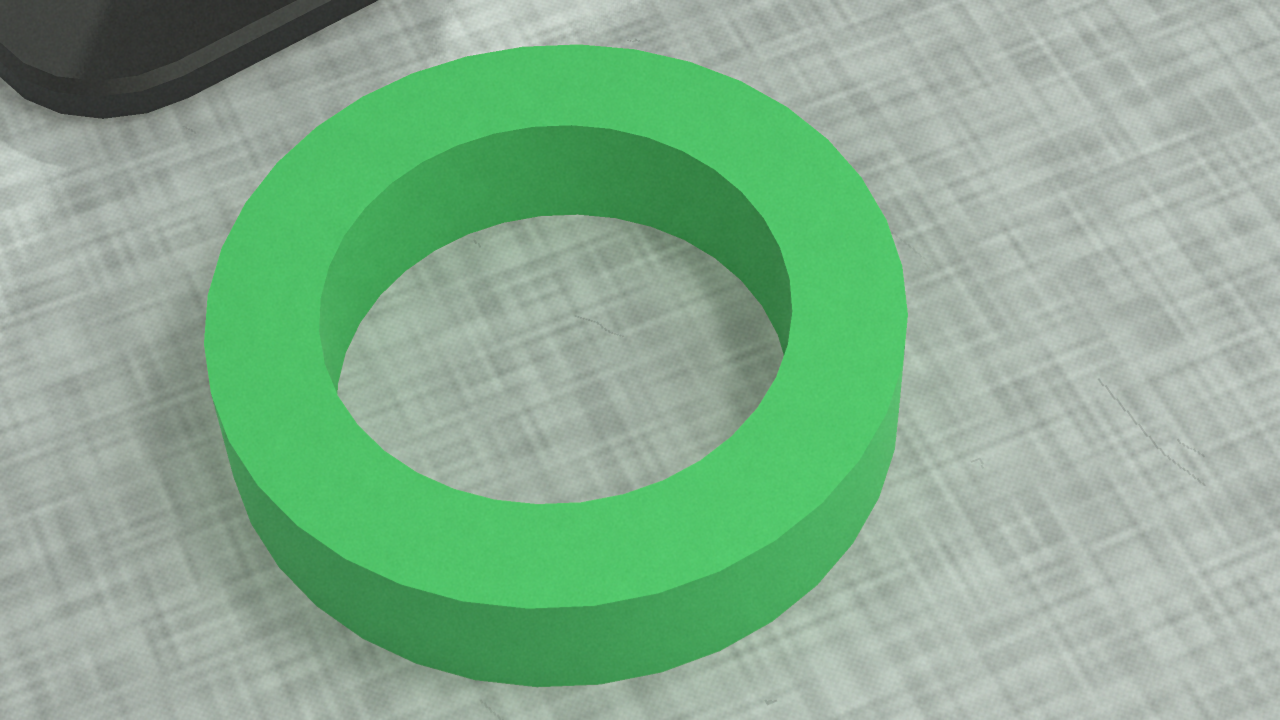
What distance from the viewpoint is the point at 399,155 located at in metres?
0.450

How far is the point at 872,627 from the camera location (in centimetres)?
42.2

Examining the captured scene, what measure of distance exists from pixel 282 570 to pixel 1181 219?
167 millimetres

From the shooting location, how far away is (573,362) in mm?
454

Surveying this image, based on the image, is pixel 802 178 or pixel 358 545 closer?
pixel 358 545

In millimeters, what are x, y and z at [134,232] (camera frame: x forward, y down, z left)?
(473, -22, 89)

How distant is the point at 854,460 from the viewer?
0.412m

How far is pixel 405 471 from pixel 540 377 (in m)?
0.046

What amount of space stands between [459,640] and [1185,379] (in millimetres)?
131

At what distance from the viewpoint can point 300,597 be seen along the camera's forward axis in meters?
0.428

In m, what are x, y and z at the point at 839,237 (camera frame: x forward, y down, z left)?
(0.437, -0.020, -0.033)

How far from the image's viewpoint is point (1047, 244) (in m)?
0.466

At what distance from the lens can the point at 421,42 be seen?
49.7cm

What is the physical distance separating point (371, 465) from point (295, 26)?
0.113m

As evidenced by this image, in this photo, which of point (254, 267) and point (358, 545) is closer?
point (358, 545)

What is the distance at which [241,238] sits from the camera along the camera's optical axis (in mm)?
440

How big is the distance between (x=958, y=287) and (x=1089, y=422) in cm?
3.5

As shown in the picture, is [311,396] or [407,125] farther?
[407,125]

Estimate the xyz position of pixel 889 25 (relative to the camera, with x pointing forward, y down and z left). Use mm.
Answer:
(497, -62, -46)

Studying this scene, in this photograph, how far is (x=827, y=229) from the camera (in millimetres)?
438

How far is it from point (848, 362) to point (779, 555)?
0.035m
